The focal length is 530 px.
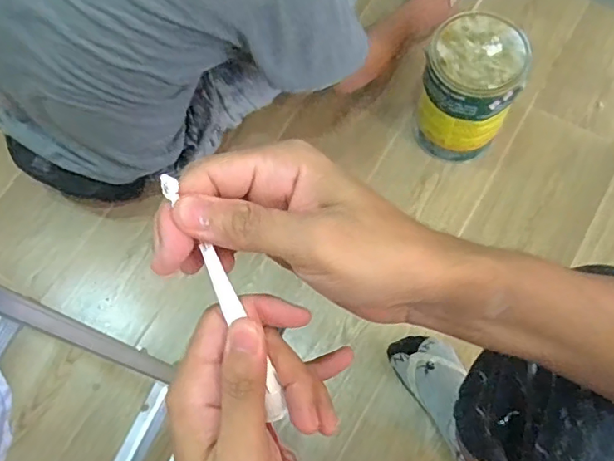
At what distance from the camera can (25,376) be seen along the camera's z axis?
881mm

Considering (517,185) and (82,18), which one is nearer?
(82,18)

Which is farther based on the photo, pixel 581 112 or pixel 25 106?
pixel 581 112

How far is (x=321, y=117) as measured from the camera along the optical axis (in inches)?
43.25

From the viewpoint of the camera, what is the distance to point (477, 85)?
0.83 metres

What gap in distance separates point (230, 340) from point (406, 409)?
0.67 metres

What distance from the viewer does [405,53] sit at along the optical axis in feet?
3.47

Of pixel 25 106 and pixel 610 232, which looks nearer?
pixel 25 106

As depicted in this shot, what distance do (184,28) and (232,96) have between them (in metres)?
0.23

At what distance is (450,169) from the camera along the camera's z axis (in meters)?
1.00

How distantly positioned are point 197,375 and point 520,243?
0.83 m

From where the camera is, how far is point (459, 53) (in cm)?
85.7

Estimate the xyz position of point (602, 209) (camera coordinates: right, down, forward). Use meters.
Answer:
(0.547, -0.036, 0.947)

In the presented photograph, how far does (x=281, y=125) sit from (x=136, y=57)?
1.340ft

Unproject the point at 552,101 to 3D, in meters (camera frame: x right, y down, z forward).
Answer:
(0.495, -0.255, 1.063)

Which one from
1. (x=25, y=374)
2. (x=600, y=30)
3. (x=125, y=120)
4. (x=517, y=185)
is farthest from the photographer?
(x=600, y=30)

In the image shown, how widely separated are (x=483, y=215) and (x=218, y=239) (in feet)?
2.69

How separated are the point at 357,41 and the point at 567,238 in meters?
0.51

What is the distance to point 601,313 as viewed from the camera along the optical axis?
0.896 feet

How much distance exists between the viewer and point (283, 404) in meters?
0.26

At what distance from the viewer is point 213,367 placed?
249 millimetres

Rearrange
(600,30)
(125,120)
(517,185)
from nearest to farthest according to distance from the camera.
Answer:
1. (125,120)
2. (517,185)
3. (600,30)

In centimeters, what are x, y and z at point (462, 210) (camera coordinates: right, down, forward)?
(28.9, -3.4, 96.6)
